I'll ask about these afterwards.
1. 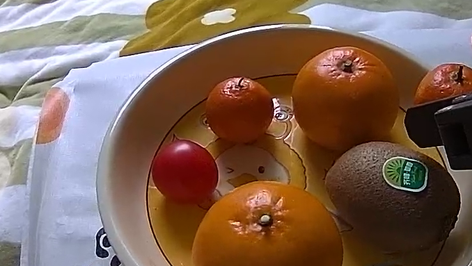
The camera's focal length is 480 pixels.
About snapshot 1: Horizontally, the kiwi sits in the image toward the right.
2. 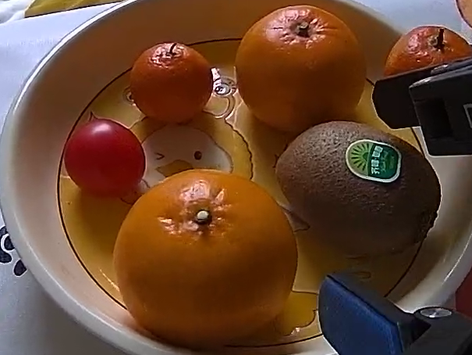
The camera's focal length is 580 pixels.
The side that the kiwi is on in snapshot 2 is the right.
